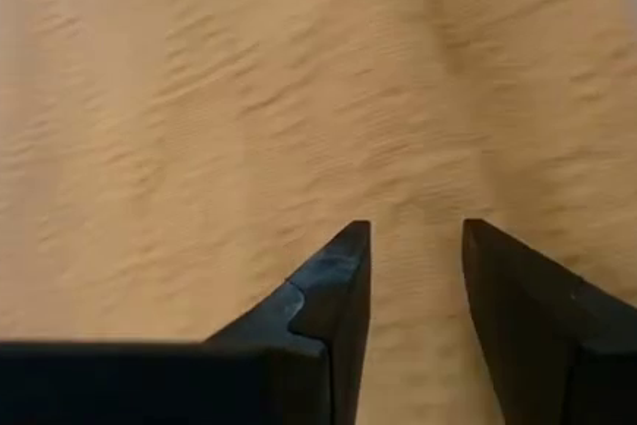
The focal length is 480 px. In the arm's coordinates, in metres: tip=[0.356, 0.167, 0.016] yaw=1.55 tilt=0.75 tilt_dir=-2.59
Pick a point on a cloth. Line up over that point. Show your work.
Cloth: at (409, 233)
Spot straight below the gripper: (440, 246)
Error right in the image ~ -0.009 m
Error up in the image ~ 0.004 m
Image right, in the arm's axes = (cos(yaw), sin(yaw)) = (cos(1.55), sin(1.55)) = (0.021, 1.000)
Image up, in the arm's axes = (-sin(yaw), cos(yaw)) = (-1.000, 0.021)
Move = error right * image right + error up * image up = -0.009 * (0.021, 1.000) + 0.004 * (-1.000, 0.021) = (-0.004, -0.009) m
Target = tip + move = (0.356, 0.167) + (-0.004, -0.009) = (0.352, 0.158) m
Length of the move = sqrt((-0.004)**2 + (-0.009)**2) = 0.010 m
Lined up to begin with (within 0.02 m)? 0.010 < 0.02, so yes
